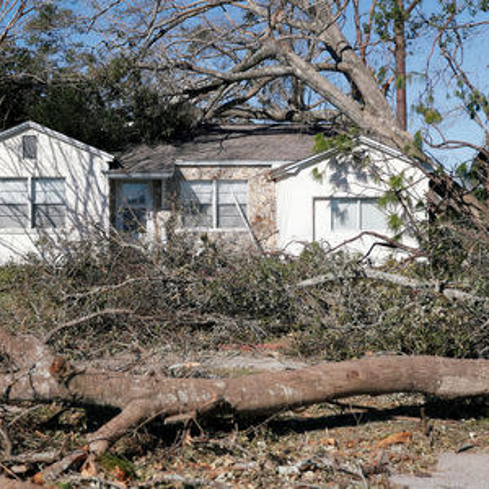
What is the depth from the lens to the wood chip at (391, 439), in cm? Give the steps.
Edge pixels: (375, 444), (411, 436)
True size across the view ≈ 27.3 cm
Size in pixels = √((411 − 375)² + (444 − 436)²) = 37 px
Focal length ≈ 650 px
Distance from the camera = focal length × true size / size in pixels = 650 × 27.3 / 37 = 479.6 cm
